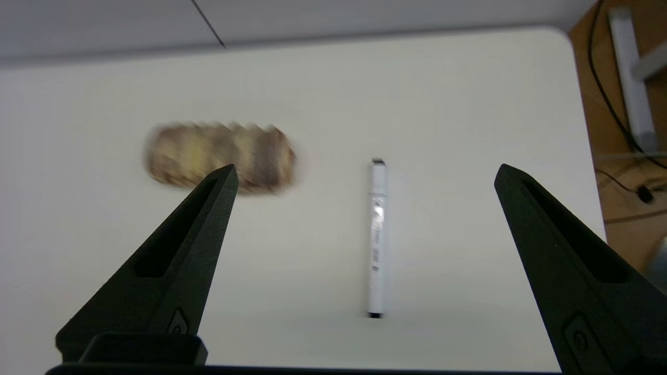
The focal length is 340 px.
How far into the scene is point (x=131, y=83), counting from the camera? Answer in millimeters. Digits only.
467
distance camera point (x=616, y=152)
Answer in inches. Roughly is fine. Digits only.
42
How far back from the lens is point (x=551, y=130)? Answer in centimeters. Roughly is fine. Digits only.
39
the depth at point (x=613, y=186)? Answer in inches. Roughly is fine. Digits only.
41
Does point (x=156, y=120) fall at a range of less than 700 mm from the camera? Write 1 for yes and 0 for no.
1
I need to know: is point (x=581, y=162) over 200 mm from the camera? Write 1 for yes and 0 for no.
1
